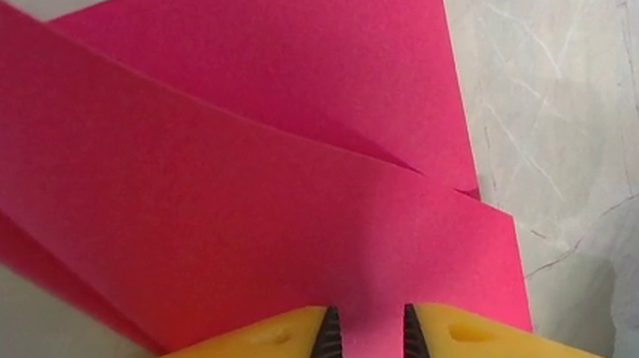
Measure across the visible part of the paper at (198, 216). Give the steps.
Physical span ≈ 2.8 cm
Endpoints: (134, 319), (257, 122)
Span in pixels = sqrt((257 - 134)^2 + (319 - 122)^2) = 232 px
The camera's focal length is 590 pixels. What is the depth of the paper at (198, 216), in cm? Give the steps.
Depth = focal length * physical span / span in pixels = 590 * 2.8 / 232 = 7.1 cm
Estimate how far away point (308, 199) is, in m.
0.084
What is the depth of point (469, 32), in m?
0.102
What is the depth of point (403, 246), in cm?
9.8
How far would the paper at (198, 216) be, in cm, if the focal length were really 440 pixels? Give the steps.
Depth = focal length * physical span / span in pixels = 440 * 2.8 / 232 = 5.3 cm
